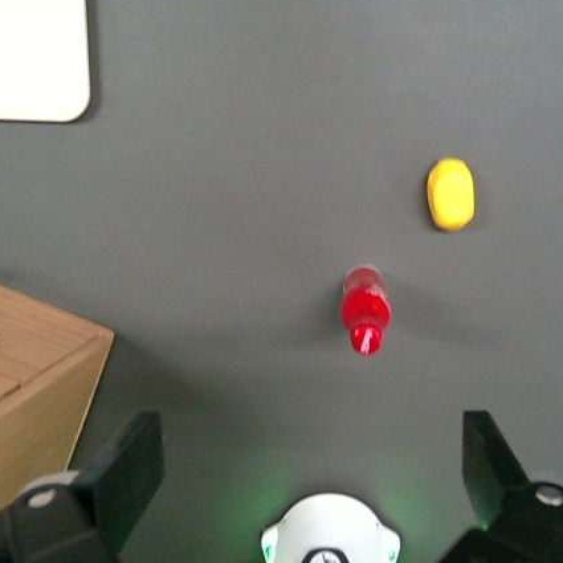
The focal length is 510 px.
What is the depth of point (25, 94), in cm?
59.8
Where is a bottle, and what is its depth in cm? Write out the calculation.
Position in the image: (366, 310)
Edge pixels: (342, 309), (390, 309)
Span in the image = 390 − 342 = 48 px
Physical span ≈ 4.8 cm
Distance = focal length × physical span ÷ span in the image = 510 × 4.8 ÷ 48 = 51.0 cm
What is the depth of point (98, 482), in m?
0.106
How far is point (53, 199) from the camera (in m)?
0.625
